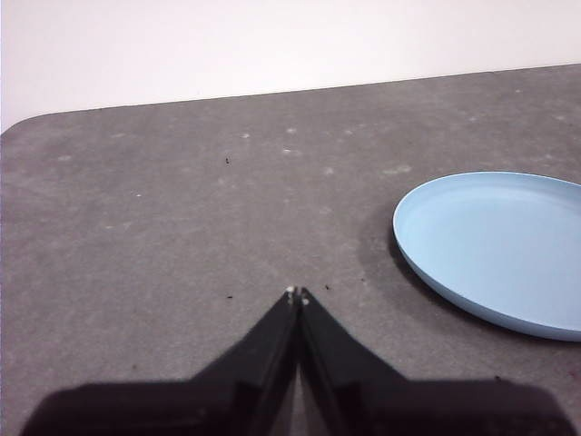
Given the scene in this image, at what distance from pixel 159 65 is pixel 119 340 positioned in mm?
568

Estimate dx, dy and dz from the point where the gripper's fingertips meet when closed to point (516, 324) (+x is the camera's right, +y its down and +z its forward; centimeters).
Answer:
(13.4, 3.8, 12.1)

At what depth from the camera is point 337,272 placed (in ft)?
1.069

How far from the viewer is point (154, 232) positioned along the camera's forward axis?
15.30 inches

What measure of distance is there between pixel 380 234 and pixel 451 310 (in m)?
0.100

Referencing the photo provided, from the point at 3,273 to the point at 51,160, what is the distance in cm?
24.8

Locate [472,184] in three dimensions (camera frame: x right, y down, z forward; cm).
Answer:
(16.7, -3.2, 39.5)

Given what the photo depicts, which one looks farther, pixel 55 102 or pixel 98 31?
pixel 55 102

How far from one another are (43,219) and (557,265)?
18.36 inches

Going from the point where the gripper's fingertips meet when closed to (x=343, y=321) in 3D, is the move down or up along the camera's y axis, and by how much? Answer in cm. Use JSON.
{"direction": "down", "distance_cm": 4.3}

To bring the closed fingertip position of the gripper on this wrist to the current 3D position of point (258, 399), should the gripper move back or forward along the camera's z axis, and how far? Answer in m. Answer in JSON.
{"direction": "back", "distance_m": 0.062}

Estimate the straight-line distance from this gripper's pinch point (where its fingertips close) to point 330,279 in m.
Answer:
0.190

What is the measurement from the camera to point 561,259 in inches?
12.49

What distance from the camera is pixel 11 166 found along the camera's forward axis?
0.535 metres

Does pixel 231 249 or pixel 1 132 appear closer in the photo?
pixel 231 249

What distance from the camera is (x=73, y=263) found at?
35.2 centimetres

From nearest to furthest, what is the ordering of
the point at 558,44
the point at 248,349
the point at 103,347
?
the point at 248,349, the point at 103,347, the point at 558,44

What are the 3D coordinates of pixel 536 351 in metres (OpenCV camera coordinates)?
(0.146, 0.082, 0.254)

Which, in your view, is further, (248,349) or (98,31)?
(98,31)

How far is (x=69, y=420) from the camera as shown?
0.170 feet

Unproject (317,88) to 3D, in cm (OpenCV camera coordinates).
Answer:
(3.7, -24.4, 77.3)

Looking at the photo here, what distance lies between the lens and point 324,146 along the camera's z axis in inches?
21.42

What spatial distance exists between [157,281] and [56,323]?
2.88 inches

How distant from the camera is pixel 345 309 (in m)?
0.293

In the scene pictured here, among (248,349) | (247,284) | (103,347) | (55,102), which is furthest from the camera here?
(55,102)

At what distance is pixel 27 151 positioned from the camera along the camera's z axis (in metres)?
0.580

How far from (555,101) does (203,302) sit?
62.9 cm
